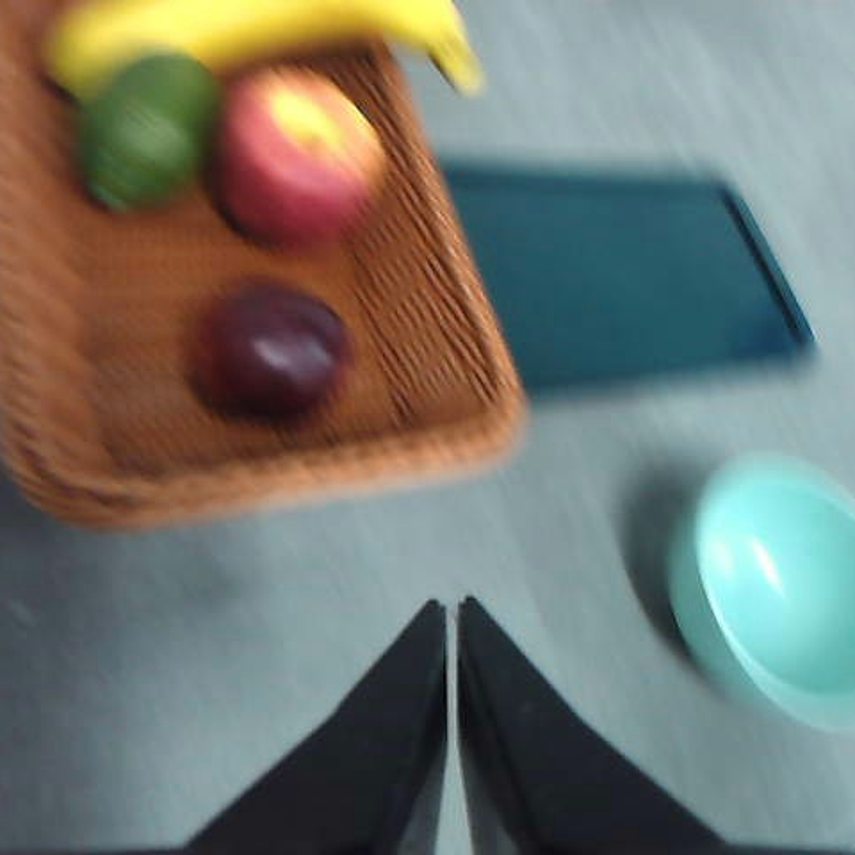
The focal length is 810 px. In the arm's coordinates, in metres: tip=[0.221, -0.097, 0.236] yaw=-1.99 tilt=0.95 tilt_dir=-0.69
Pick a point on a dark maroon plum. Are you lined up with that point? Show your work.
Dark maroon plum: pixel (275, 353)
Spot straight below the gripper: (253, 797)
Gap right in the image ≈ -0.021 m (measured parallel to the ground, though from here the point appears right of the landing spot)
Gap up in the image ≈ 0.146 m
Image right, in the arm's axes = (cos(yaw), sin(yaw)) = (cos(-1.99), sin(-1.99)) = (-0.407, -0.913)
Image up, in the arm's axes = (-sin(yaw), cos(yaw)) = (0.913, -0.407)
Move = gap right · image right + gap up · image up = -0.021 · (-0.407, -0.913) + 0.146 · (0.913, -0.407) = (0.142, -0.040) m
Target = tip + move = (0.221, -0.097) + (0.142, -0.040) = (0.363, -0.137) m
Length of the move = √(0.142² + (-0.040)²) = 0.148 m
Lined up (within 0.02 m)? 0.148 ≥ 0.02, so no
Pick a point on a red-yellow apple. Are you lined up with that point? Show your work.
Red-yellow apple: pixel (300, 155)
Spot straight below the gripper: (253, 797)
Gap right in the image ≈ -0.023 m (measured parallel to the ground, though from here the point appears right of the landing spot)
Gap up in the image ≈ 0.237 m
Image right, in the arm's axes = (cos(yaw), sin(yaw)) = (cos(-1.99), sin(-1.99)) = (-0.407, -0.913)
Image up, in the arm's axes = (-sin(yaw), cos(yaw)) = (0.913, -0.407)
Move = gap right · image right + gap up · image up = -0.023 · (-0.407, -0.913) + 0.237 · (0.913, -0.407) = (0.226, -0.075) m
Target = tip + move = (0.221, -0.097) + (0.226, -0.075) = (0.447, -0.172) m
Length of the move = √(0.226² + (-0.075)²) = 0.238 m
Lined up (within 0.02 m)? 0.238 ≥ 0.02, so no
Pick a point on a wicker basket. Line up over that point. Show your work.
Wicker basket: pixel (458, 341)
Spot straight below the gripper: (253, 797)
Gap right in the image ≈ 0.059 m
Gap up in the image ≈ 0.182 m
Image right, in the arm's axes = (cos(yaw), sin(yaw)) = (cos(-1.99), sin(-1.99)) = (-0.407, -0.913)
Image up, in the arm's axes = (-sin(yaw), cos(yaw)) = (0.913, -0.407)
Move = gap right · image right + gap up · image up = 0.059 · (-0.407, -0.913) + 0.182 · (0.913, -0.407) = (0.142, -0.128) m
Target = tip + move = (0.221, -0.097) + (0.142, -0.128) = (0.363, -0.225) m
Length of the move = √(0.142² + (-0.128)²) = 0.191 m
Lined up before moving (within 0.02 m)? 0.191 ≥ 0.02, so no
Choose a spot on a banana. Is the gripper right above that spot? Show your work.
Banana: pixel (253, 29)
Spot straight below the gripper: (253, 797)
Gap right in the image ≈ -0.051 m
Gap up in the image ≈ 0.321 m
Image right, in the arm's axes = (cos(yaw), sin(yaw)) = (cos(-1.99), sin(-1.99)) = (-0.407, -0.913)
Image up, in the arm's axes = (-sin(yaw), cos(yaw)) = (0.913, -0.407)
Move = gap right · image right + gap up · image up = -0.051 · (-0.407, -0.913) + 0.321 · (0.913, -0.407) = (0.314, -0.084) m
Target = tip + move = (0.221, -0.097) + (0.314, -0.084) = (0.535, -0.181) m
Length of the move = √(0.314² + (-0.084)²) = 0.325 m
Lined up (within 0.02 m)? 0.325 ≥ 0.02, so no
